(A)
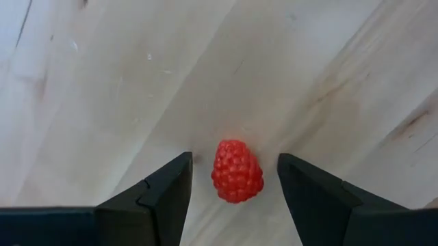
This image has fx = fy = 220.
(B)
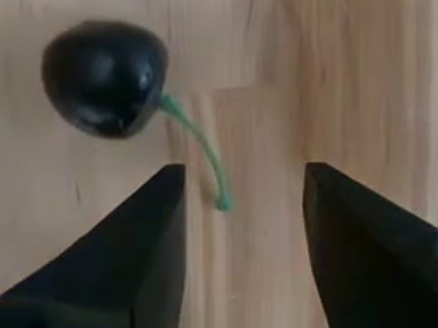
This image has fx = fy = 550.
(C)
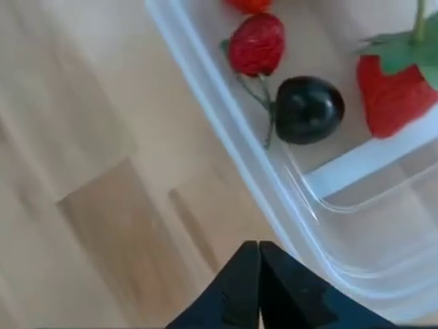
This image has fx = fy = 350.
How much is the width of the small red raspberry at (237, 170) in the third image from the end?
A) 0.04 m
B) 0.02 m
B
